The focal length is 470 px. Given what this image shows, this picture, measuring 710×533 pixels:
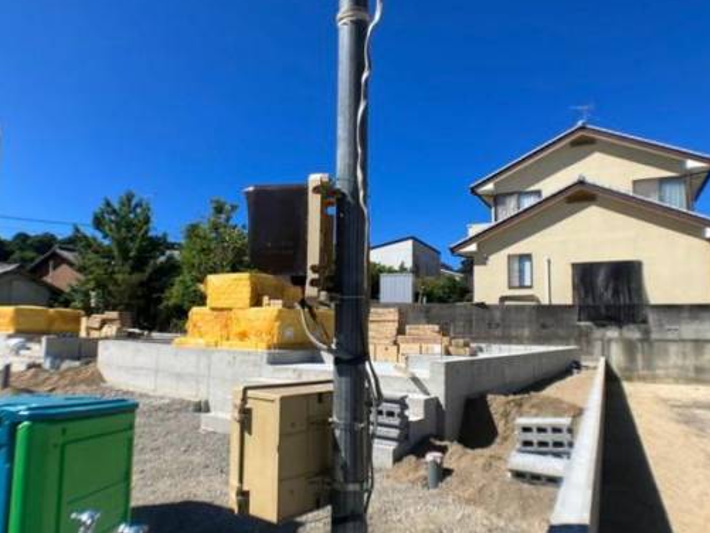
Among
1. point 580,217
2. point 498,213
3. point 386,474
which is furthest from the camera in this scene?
point 498,213

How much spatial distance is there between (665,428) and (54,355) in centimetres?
1442

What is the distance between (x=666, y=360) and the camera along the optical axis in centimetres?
1382

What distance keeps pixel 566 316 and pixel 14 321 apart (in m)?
17.6

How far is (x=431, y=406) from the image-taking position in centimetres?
570

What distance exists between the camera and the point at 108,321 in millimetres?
15825

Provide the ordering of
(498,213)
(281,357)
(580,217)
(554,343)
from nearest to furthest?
(281,357) < (554,343) < (580,217) < (498,213)

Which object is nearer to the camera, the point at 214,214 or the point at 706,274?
the point at 706,274

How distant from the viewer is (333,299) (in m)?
1.55

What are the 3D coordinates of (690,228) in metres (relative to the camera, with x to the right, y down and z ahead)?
(11.29, -1.24, 16.21)

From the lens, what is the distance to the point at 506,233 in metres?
19.1

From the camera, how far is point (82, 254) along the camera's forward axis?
899 inches

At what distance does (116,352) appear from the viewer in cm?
1043

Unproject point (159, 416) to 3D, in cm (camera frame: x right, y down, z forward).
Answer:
(-339, 259, 788)

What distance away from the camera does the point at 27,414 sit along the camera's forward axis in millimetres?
1492

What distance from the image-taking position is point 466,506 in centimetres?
414

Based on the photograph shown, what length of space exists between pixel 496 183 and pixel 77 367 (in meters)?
18.2

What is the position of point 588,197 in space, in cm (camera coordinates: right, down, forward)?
(871, -254, 1790)

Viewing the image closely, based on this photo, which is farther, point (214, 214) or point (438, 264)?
point (438, 264)

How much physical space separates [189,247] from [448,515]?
2093 centimetres

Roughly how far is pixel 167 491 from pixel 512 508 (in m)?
3.31

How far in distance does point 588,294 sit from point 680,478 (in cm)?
1235

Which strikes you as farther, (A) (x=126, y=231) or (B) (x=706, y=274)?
(A) (x=126, y=231)
